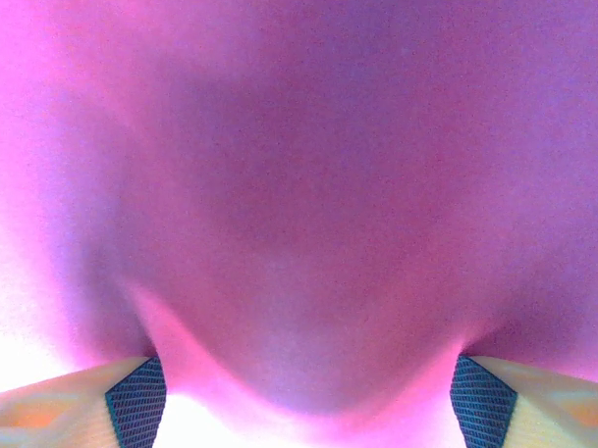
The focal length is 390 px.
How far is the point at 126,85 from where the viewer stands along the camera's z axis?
0.205 ft

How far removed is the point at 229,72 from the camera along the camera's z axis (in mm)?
61

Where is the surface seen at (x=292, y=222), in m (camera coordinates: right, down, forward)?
(-0.001, 0.000, 0.073)

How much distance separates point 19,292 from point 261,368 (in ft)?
0.180

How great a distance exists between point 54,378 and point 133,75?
6.0 cm

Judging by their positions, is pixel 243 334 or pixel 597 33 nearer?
pixel 597 33

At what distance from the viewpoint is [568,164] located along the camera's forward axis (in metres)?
0.066

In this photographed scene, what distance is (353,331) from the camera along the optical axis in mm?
84

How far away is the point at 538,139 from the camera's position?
6.5 centimetres

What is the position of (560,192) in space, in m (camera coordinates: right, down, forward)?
(0.047, -0.006, 0.069)

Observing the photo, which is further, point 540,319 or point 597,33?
point 540,319

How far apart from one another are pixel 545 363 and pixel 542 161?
50 millimetres

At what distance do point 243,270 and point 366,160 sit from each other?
0.033 metres

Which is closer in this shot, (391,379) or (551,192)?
(551,192)

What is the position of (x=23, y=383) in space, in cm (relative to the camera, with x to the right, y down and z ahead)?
(-6.8, 3.9, 9.4)

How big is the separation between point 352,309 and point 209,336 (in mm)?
32

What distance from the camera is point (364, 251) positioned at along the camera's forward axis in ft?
0.246

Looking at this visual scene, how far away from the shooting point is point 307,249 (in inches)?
2.96

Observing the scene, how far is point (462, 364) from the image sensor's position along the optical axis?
8.6 centimetres

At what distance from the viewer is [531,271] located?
0.076 meters
